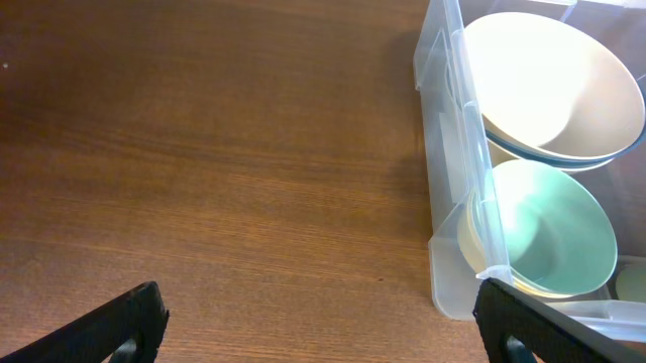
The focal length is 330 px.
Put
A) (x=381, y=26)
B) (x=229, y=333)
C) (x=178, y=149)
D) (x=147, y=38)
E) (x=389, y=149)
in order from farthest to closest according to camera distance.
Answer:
(x=381, y=26) → (x=147, y=38) → (x=389, y=149) → (x=178, y=149) → (x=229, y=333)

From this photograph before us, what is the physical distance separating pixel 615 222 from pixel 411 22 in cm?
37.1

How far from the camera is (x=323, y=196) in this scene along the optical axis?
346 mm

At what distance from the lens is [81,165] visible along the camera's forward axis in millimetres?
336

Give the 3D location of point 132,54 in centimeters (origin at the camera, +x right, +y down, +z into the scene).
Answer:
(-24.3, -16.3, 41.4)

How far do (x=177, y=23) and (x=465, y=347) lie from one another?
20.36 inches

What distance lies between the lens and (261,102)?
0.397 metres

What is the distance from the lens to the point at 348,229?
331mm

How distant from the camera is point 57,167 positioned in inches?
13.09

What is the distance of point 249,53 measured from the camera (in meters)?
0.433

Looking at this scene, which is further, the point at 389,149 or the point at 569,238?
the point at 389,149

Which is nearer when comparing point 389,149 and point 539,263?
point 539,263

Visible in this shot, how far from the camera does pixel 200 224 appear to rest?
1.046ft

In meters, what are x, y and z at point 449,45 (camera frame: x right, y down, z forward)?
(0.118, -0.128, 0.305)

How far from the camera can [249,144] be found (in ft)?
1.204

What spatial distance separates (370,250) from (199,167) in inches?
7.80

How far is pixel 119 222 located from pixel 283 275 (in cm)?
16.6

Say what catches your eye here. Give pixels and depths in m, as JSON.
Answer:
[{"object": "cream bowl", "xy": [550, 75], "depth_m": 0.403}, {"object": "mint bowl", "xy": [555, 227], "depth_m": 0.312}]
